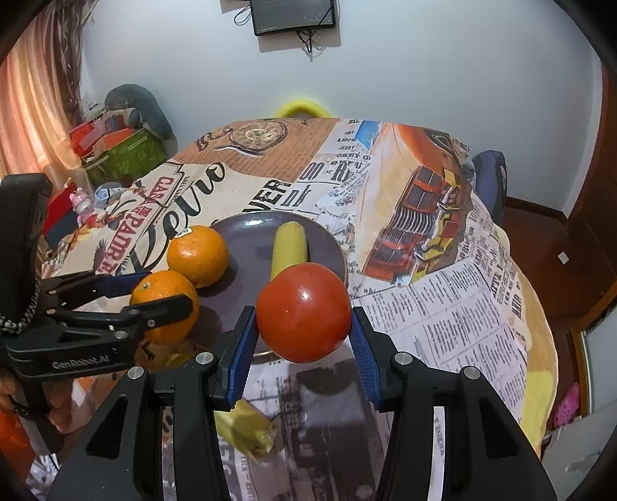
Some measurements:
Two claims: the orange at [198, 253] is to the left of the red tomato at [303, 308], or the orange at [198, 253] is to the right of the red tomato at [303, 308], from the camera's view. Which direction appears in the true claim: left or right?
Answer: Left
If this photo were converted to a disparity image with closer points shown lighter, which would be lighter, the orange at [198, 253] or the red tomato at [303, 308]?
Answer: The red tomato
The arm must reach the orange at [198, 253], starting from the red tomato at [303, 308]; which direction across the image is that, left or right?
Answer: Left
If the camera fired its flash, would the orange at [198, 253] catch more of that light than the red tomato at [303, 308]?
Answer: No
